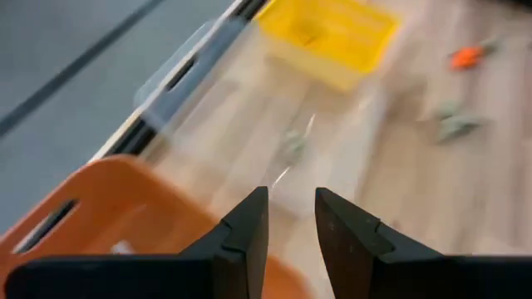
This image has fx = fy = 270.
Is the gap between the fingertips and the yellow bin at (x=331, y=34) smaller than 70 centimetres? Yes
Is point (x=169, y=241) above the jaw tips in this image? No
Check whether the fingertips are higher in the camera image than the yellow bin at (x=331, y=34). No
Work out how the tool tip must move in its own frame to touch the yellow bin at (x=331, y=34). Right by 8.0 centimetres, up by 8.3 centimetres, forward by 32.9 centimetres
